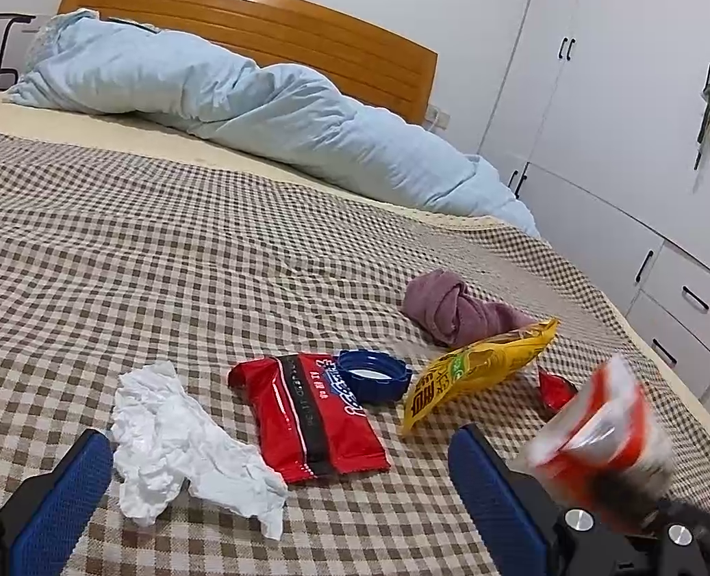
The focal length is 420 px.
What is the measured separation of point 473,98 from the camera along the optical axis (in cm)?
209.2

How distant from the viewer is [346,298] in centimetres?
41.2

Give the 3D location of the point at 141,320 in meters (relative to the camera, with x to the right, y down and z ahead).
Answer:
(-0.140, 0.021, 0.253)

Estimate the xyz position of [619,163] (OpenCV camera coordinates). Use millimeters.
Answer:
(1060, -490, 1367)

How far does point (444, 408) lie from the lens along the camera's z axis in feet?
0.960

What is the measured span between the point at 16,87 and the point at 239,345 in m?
1.178

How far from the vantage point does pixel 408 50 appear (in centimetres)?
182.0

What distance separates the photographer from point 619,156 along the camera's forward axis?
4.498 ft

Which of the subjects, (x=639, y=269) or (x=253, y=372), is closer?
(x=253, y=372)

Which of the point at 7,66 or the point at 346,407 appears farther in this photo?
the point at 7,66

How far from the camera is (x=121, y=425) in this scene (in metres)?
0.144

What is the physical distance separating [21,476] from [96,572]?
52 mm

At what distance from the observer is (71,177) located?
41.4cm

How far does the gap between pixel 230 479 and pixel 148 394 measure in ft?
0.181

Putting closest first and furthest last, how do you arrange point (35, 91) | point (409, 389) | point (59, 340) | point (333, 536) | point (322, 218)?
point (333, 536) → point (59, 340) → point (409, 389) → point (322, 218) → point (35, 91)

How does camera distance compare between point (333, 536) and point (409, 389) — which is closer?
point (333, 536)

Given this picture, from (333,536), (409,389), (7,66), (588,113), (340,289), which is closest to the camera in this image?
(333,536)

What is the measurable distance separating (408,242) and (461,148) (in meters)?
1.754

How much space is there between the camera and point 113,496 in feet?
0.421

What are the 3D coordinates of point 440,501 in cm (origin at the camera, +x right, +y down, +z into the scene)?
(5.2, 11.6, 21.0)

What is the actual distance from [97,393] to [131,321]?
0.276 ft

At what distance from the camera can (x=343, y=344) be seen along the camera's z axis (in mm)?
325

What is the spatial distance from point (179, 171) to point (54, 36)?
0.835 m
